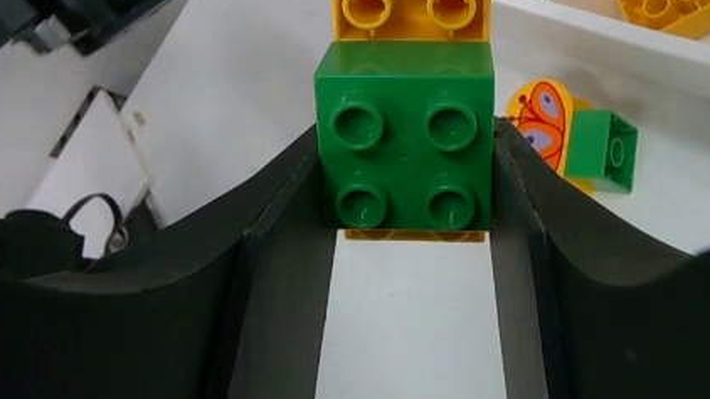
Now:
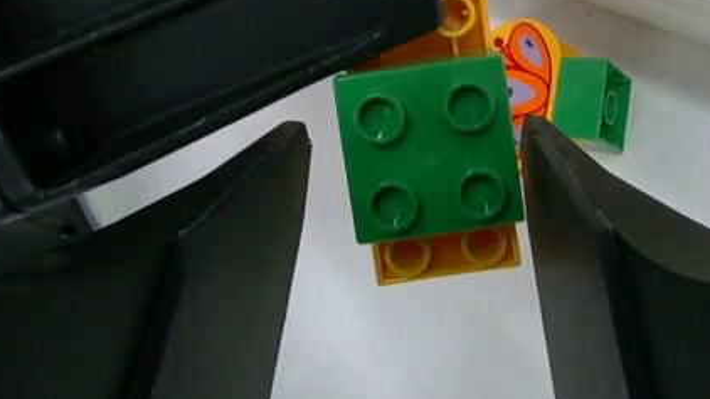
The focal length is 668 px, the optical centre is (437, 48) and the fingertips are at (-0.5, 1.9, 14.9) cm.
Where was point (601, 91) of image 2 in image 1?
[605, 137]
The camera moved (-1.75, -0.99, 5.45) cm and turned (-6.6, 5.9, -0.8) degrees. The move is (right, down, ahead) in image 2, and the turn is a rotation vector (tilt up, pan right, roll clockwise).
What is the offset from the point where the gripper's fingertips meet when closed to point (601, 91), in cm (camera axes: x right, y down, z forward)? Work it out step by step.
In image 1: (605, 137)
Lens distortion: small
Corrected for the turn = (605, 137) rotated by (6.6, -5.9, 0.8) degrees = (532, 60)
Disparity in x = 532 - 601 = -69 px
Pixels from centre = 532 - 437 = 95 px
Depth = (focal length * move right - pixels from centre * move ahead) / disparity = (668 * (-1.75) - 95 * 5.45) / (-69) = (-1169 - 517.75) / (-69) = -1686.75 / (-69) = 24.4 cm
Right of the camera = (x - centre x) * depth / focal length = (601 - 437) * 24.4 / 668 = 6.0 cm
Down from the camera = (y - centre y) * depth / focal length = (91 - 48) * 24.4 / 668 = 1.6 cm
From the fingertips = (right, down, depth) - fingertips = (6.0, 1.6, 24.4) - (-0.5, 1.9, 14.9) = (6.5, -0.3, 9.5) cm
Is that point where the fingertips would close? no
